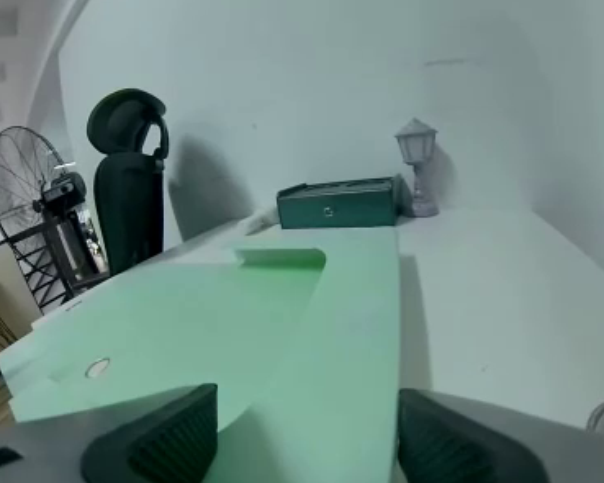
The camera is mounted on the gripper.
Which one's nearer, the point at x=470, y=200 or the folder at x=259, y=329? the folder at x=259, y=329
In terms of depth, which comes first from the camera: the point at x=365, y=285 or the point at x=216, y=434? the point at x=216, y=434
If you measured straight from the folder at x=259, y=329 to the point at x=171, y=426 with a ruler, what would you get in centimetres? roughly 9.8 cm
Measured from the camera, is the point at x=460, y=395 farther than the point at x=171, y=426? yes
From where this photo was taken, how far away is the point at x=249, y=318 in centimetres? roughly 16.5 cm
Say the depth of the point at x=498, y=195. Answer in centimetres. roughly 42.0 cm
